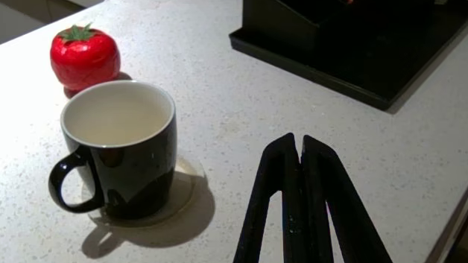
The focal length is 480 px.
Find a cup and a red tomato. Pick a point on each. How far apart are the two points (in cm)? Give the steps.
Cup: at (118, 117), depth ≈ 40.7 cm
Red tomato: at (86, 55), depth ≈ 52.1 cm
Gap in the image plane ≈ 10.7 cm
Depth gap = 52.1 − 40.7 = 11.4 cm
Straight-line distance = √(gap in the image plane² + depth gap²) = √(10.7² + 11.4²) = 15.6 cm
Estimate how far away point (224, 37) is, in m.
0.677
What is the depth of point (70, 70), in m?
0.523
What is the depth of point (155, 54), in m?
0.635
